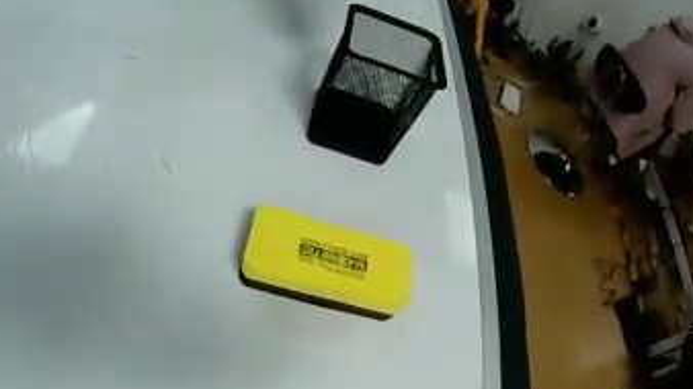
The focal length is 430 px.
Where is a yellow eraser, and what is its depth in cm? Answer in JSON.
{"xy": [304, 258], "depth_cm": 26.7}
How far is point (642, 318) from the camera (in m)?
1.514
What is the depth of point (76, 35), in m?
0.335
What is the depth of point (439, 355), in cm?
29.1
